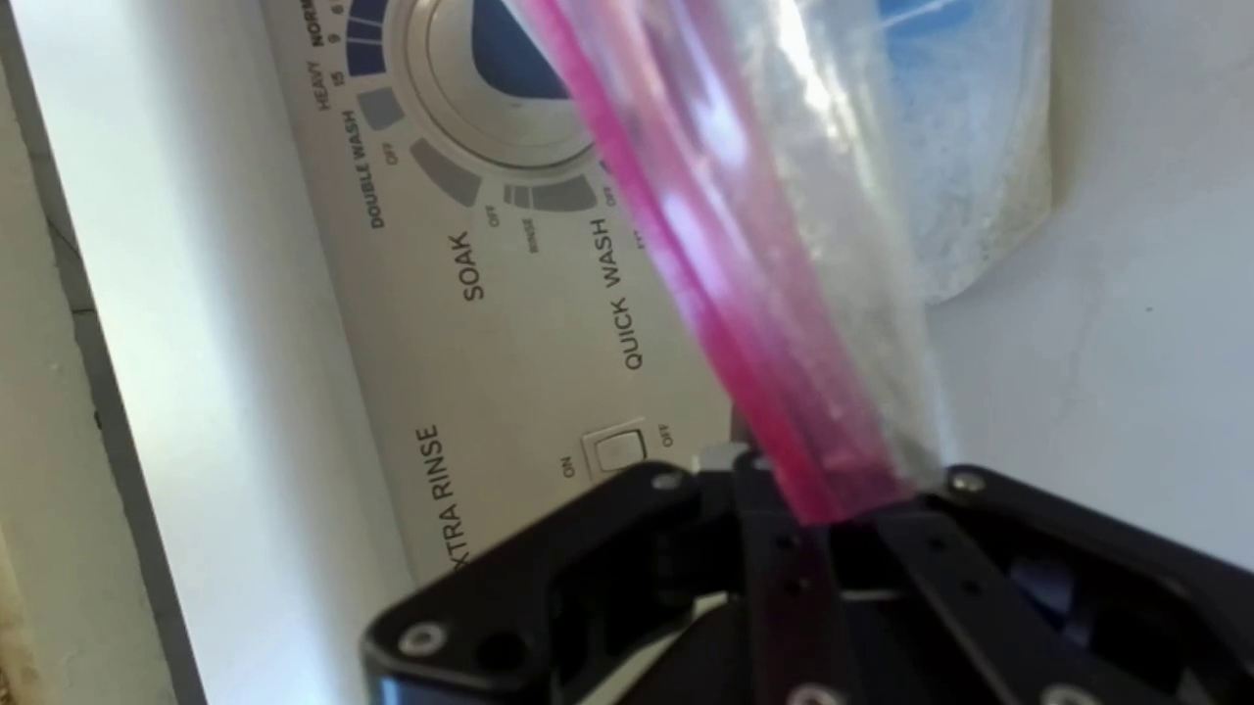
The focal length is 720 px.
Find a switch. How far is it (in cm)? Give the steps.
Pixel: (620, 448)
Opposite edges: (597, 459), (644, 443)
Size in the image = sqrt((644 - 597)**2 + (459 - 443)**2) = 50 px
Real size ~ 1.5 cm
Depth = focal length * real size / size in the image = 720 * 1.5 / 50 = 21.6 cm
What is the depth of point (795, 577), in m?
0.090
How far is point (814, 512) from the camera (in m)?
0.104
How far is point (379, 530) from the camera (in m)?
0.184
